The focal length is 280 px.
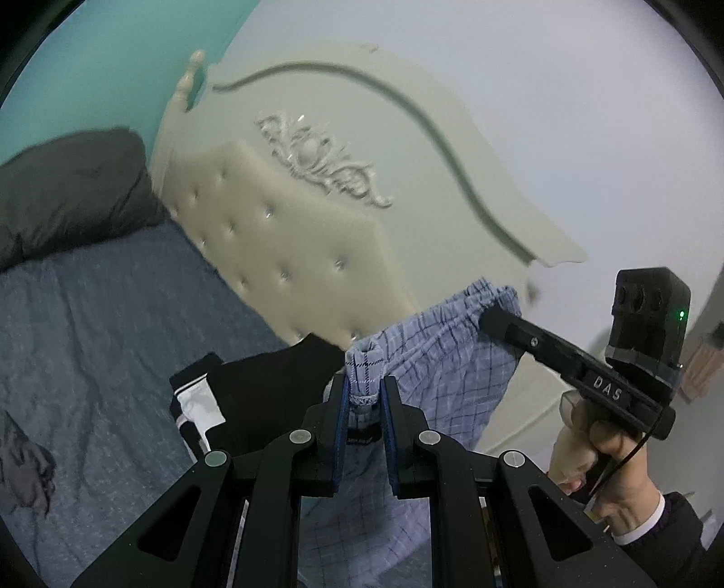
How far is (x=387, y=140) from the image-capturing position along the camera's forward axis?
410 millimetres

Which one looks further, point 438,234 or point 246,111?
point 246,111

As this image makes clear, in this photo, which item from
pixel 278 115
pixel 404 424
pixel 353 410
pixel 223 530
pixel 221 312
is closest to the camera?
pixel 223 530

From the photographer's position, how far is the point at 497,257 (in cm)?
39.4

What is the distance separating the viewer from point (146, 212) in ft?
1.927

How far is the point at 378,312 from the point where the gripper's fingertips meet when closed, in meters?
0.368

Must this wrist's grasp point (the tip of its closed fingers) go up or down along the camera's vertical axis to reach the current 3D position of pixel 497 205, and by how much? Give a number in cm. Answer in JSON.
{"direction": "up", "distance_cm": 18.7}

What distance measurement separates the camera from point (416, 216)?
43.3 cm

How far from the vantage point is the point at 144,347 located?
0.430 m

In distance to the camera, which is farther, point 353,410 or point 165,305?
point 165,305

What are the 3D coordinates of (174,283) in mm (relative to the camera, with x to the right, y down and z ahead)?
(-458, -59, 570)

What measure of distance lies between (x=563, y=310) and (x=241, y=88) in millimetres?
891

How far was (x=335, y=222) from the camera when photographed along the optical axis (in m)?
0.485

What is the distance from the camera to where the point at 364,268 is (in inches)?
19.11

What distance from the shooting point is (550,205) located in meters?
0.402

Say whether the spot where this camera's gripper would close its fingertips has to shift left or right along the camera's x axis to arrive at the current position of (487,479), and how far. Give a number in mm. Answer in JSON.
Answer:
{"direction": "right", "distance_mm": 34}

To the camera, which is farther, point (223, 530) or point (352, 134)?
point (352, 134)

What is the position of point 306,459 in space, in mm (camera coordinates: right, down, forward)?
(-16, 43, 70)

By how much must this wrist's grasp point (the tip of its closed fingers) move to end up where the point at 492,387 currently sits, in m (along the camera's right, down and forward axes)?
(0.097, 0.024, 0.057)

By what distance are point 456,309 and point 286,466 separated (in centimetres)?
14.3

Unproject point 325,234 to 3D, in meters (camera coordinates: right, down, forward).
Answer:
(-0.067, -0.134, 0.499)

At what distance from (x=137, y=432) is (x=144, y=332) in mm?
221

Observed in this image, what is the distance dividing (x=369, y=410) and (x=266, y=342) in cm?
52.1

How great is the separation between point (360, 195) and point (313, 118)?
0.649 ft

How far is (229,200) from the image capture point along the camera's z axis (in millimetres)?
580

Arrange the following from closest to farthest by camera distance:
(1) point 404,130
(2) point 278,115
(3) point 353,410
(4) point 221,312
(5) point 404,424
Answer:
(5) point 404,424, (3) point 353,410, (1) point 404,130, (2) point 278,115, (4) point 221,312

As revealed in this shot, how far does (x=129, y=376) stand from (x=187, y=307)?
222mm
